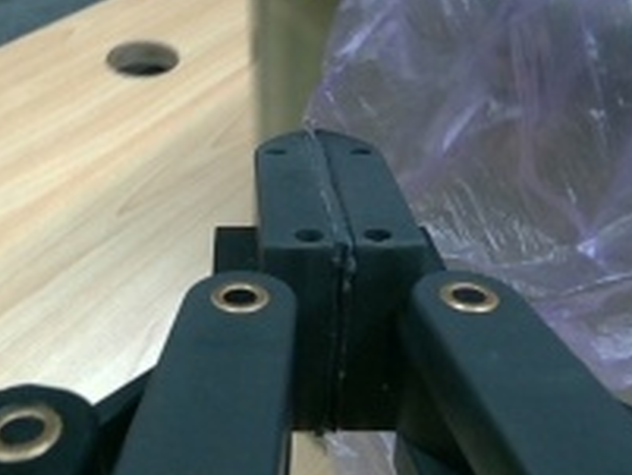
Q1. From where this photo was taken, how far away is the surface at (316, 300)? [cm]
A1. 8.9 cm.

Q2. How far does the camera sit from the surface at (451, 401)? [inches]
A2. 2.8 in.

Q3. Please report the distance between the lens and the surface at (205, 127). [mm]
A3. 403 mm.

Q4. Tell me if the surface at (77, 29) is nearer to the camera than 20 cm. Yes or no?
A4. No.

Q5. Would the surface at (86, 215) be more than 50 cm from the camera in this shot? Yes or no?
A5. No.

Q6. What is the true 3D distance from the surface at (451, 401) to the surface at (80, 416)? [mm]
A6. 36 mm.

